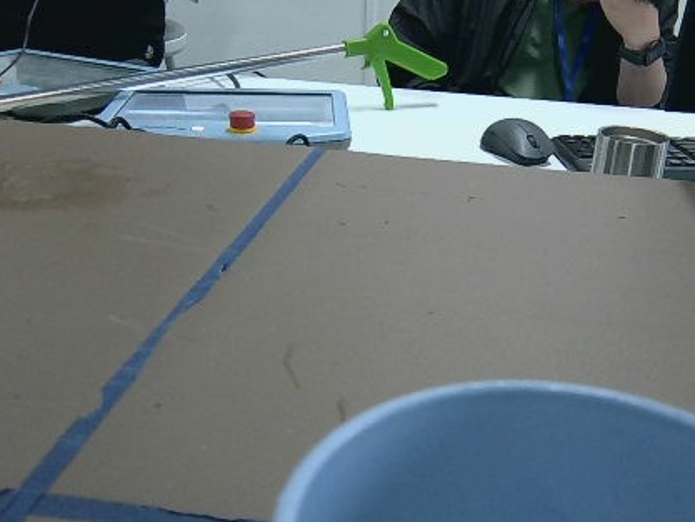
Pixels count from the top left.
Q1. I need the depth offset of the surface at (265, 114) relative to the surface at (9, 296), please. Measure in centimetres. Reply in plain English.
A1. Behind the surface at (9, 296), at a greater camera distance, sits the surface at (265, 114), by 58.8 cm.

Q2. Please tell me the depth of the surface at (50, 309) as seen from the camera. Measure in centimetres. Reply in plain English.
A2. The surface at (50, 309) lies at roughly 37.4 cm from the camera.

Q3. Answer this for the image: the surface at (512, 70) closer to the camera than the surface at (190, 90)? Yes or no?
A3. no

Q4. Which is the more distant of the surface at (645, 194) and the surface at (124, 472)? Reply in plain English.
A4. Of the surface at (645, 194) and the surface at (124, 472), the more remote from the camera is the surface at (645, 194).

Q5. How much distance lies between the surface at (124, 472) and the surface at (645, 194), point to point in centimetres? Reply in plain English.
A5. Between the surface at (124, 472) and the surface at (645, 194), the distance is 41.4 cm.

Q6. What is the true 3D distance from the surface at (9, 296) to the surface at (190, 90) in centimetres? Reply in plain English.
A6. The 3D distance between the surface at (9, 296) and the surface at (190, 90) comes to 72.6 cm.

